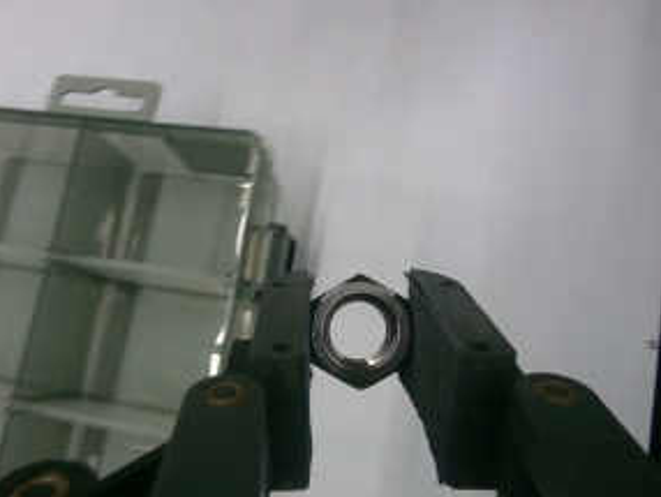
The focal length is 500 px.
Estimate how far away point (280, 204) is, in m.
0.202
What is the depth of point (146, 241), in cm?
20.5
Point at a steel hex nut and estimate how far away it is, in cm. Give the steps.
Pixel: (364, 371)
Endpoints: (357, 276), (362, 387)
Apparent size = √((362 - 357)² + (387 - 276)²) = 111 px
True size ≈ 2.0 cm
Depth = focal length × true size / apparent size = 500 × 2.0 / 111 = 9.0 cm
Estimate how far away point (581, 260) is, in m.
0.184
